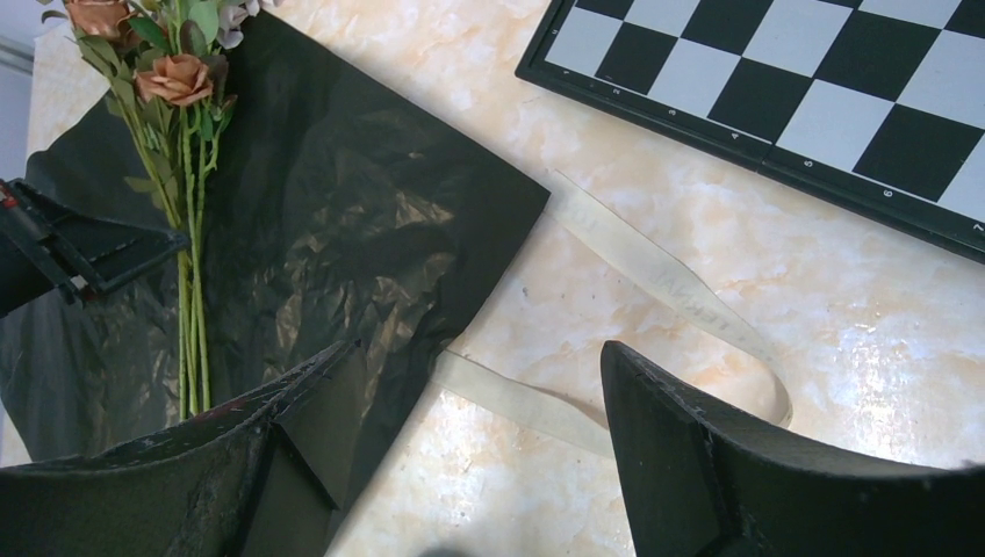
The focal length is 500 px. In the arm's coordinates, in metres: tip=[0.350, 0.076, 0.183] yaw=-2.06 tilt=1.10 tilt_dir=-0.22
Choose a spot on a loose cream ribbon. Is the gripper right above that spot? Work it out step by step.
Loose cream ribbon: pixel (662, 273)
Going straight down, the gripper lands at: (614, 358)
Gap right in the image ≈ 0.030 m
Gap up in the image ≈ 0.049 m
Image right, in the arm's axes = (cos(yaw), sin(yaw)) = (cos(-2.06), sin(-2.06)) = (-0.470, -0.883)
Image up, in the arm's axes = (-sin(yaw), cos(yaw)) = (0.883, -0.470)
Move = gap right × image right + gap up × image up = 0.030 × (-0.470, -0.883) + 0.049 × (0.883, -0.470) = (0.029, -0.050) m
Goal = tip + move = (0.350, 0.076) + (0.029, -0.050) = (0.379, 0.026) m
Distance to move = √(0.029² + (-0.050)²) = 0.058 m
Lined up (within 0.02 m)? 0.058 ≥ 0.02, so no
